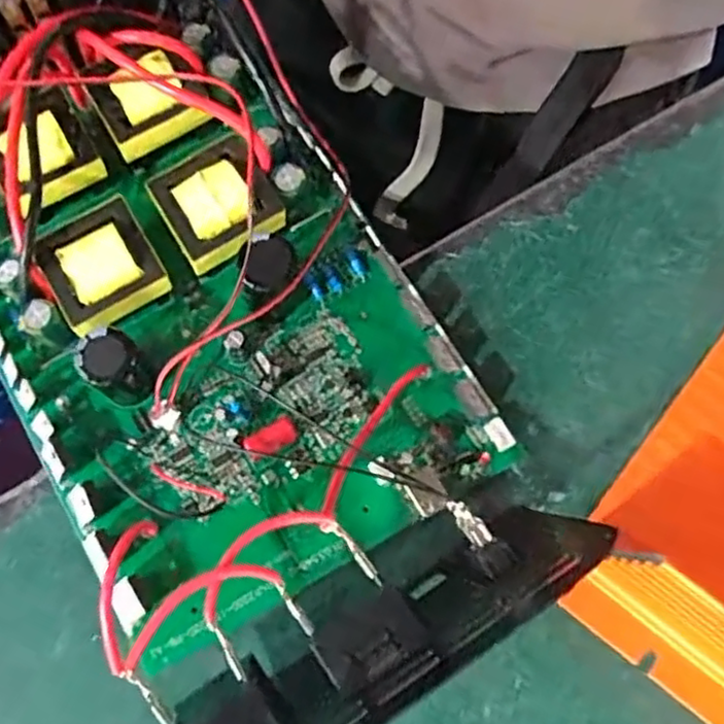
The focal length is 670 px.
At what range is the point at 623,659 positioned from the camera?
0.29 m

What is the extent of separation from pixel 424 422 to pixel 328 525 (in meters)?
0.09

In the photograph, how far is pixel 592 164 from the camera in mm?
346

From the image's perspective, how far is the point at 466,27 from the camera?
430 millimetres

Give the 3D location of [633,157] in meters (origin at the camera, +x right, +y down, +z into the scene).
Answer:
(0.123, -0.095, 0.350)

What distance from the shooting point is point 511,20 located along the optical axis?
0.42 m

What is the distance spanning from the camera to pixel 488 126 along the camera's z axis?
485 millimetres

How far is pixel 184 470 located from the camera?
28.0 cm

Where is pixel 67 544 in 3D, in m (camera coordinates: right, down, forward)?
(-0.128, 0.079, 0.267)

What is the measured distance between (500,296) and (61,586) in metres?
0.23

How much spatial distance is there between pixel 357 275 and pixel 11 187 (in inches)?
6.06

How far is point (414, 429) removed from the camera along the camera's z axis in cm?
29.7

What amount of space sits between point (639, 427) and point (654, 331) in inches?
1.78

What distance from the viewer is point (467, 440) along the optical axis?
298mm

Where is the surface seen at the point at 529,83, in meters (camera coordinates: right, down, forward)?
(0.096, -0.168, 0.442)

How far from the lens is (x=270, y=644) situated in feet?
0.89

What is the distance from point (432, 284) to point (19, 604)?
232 millimetres

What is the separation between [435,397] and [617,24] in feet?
0.79
